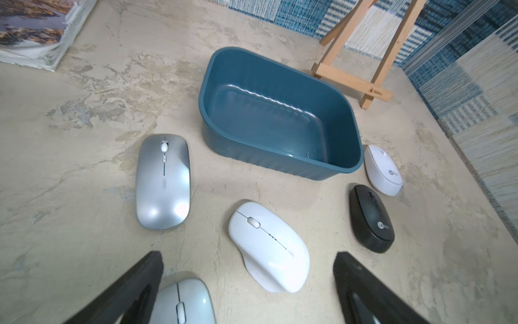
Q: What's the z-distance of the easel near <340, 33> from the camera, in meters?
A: Close to 0.343 m.
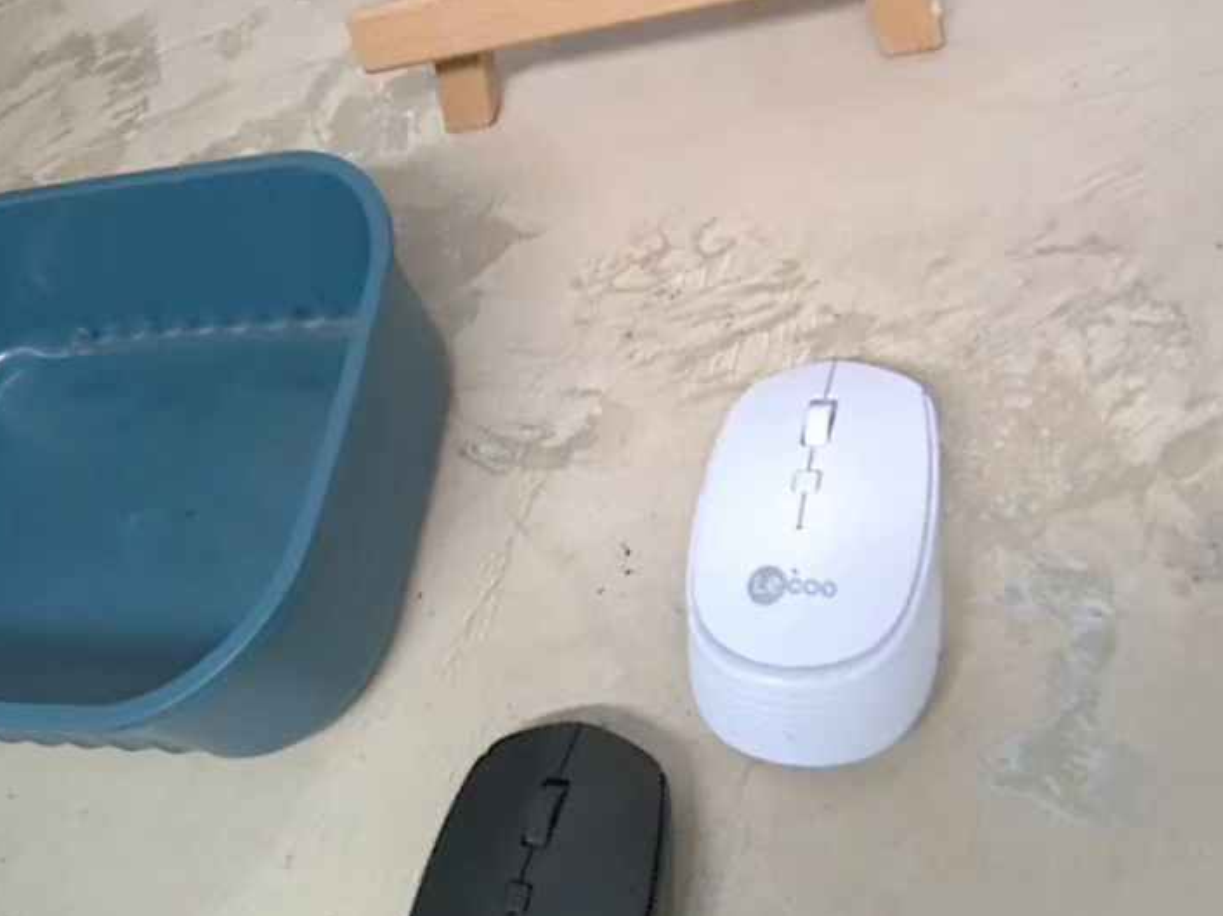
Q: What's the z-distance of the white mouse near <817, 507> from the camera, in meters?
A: Close to 0.283 m.
